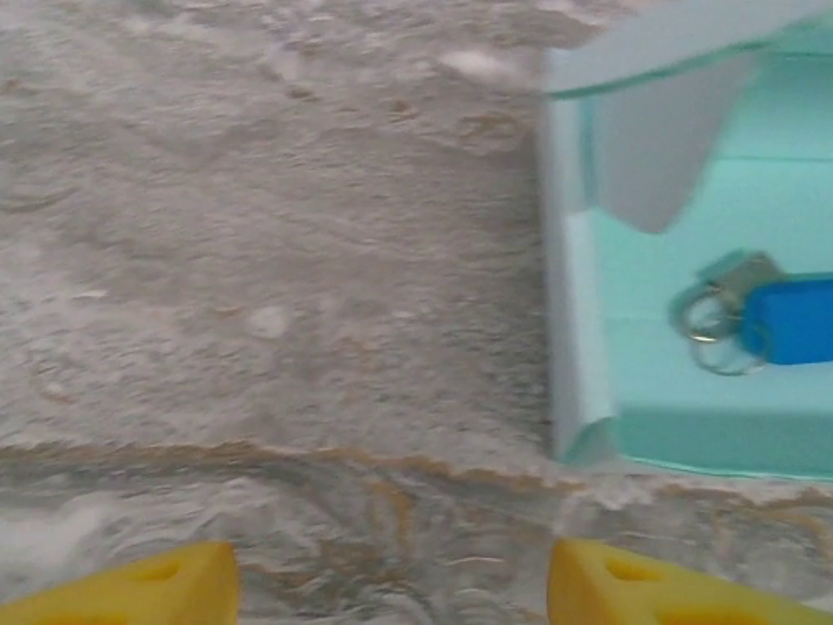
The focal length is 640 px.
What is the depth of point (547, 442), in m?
0.169
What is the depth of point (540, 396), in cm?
17.4
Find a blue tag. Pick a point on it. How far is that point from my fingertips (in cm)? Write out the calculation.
Where the fingertips would meet: pixel (390, 579), depth ~ 9.3 cm
Blue tag: pixel (801, 321), depth ~ 17.0 cm
Ahead = object depth - fingertip depth = 17.0 - 9.3 = 7.7 cm
Right of the fingertips ~ 11.1 cm
Down from the fingertips ~ -3.9 cm
Straight-line distance = sqrt(ahead**2 + right**2 + down**2) = sqrt(7.7**2 + 11.1**2 + (-3.9)**2) = 14.1 cm
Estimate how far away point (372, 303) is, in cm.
18.5
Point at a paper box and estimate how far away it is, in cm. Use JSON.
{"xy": [655, 182], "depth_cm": 11.2}
